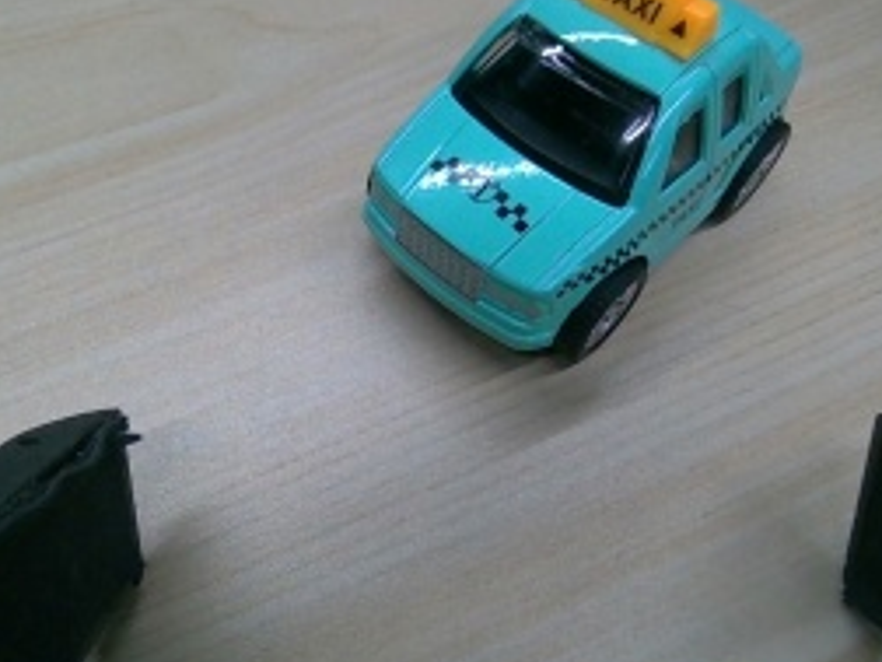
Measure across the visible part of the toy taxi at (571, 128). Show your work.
True size: about 3.7 cm
Edge pixels: (480, 37), (680, 238)
Apparent size = sqrt((680 - 480)^2 + (238 - 37)^2) = 284 px
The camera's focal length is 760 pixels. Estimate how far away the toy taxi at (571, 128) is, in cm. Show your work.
Distance = focal length * true size / apparent size = 760 * 3.7 / 284 = 9.9 cm
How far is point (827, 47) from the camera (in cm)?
14.8
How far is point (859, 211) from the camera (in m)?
0.130
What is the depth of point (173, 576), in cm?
10.3
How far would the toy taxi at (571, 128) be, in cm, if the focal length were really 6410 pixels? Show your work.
Distance = focal length * true size / apparent size = 6410 * 3.7 / 284 = 83.5 cm
